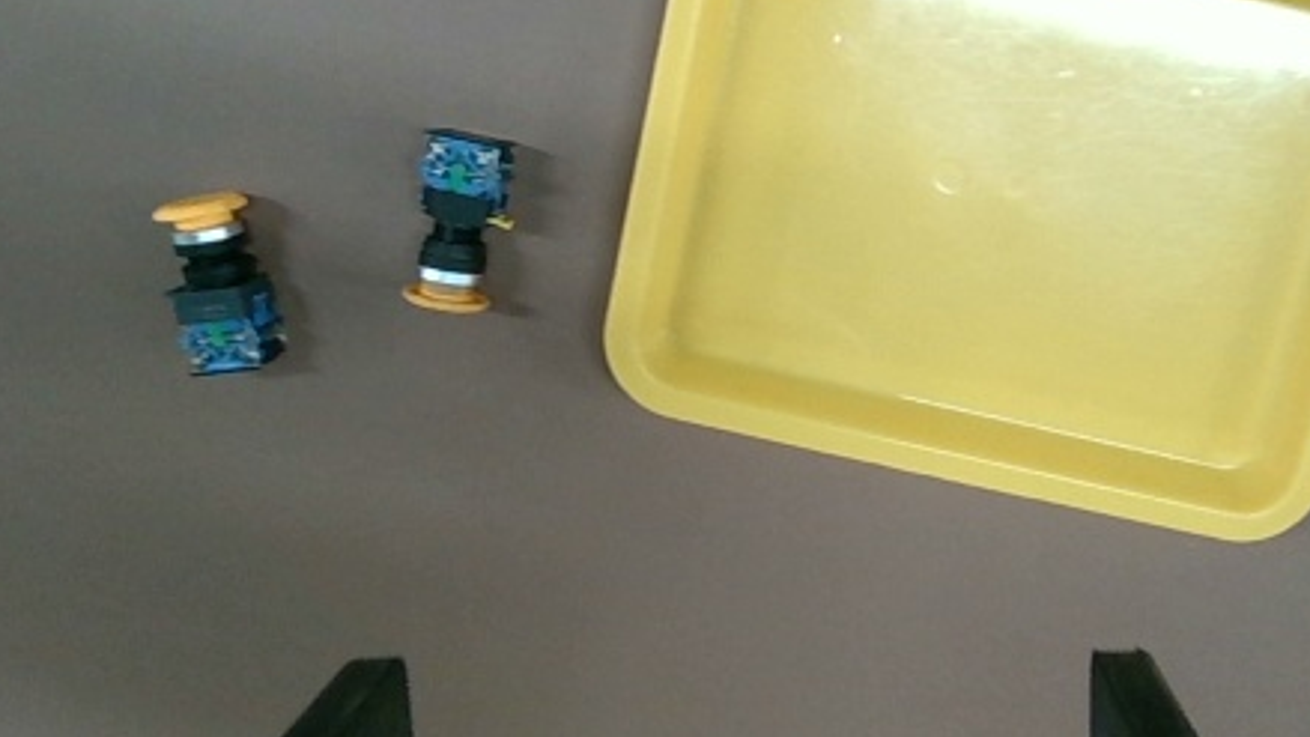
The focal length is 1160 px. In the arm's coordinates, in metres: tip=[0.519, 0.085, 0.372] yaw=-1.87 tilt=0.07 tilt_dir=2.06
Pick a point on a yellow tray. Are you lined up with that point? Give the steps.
Yellow tray: at (1030, 174)
Going straight down, the gripper lands at: (837, 246)
Gap right in the picture ~ 0.088 m
Gap up in the picture ~ 0.032 m
Picture right, in the arm's axes = (cos(yaw), sin(yaw)) = (cos(-1.87), sin(-1.87)) = (-0.295, -0.956)
Picture up, in the arm's axes = (-sin(yaw), cos(yaw)) = (0.956, -0.295)
Move = gap right * picture right + gap up * picture up = 0.088 * (-0.295, -0.956) + 0.032 * (0.956, -0.295) = (0.005, -0.094) m
New position = tip + move = (0.519, 0.085) + (0.005, -0.094) = (0.524, -0.009) m
Length of the move = sqrt(0.005**2 + (-0.094)**2) = 0.094 m
Lined up (within 0.02 m)? 0.094 >= 0.02, so no
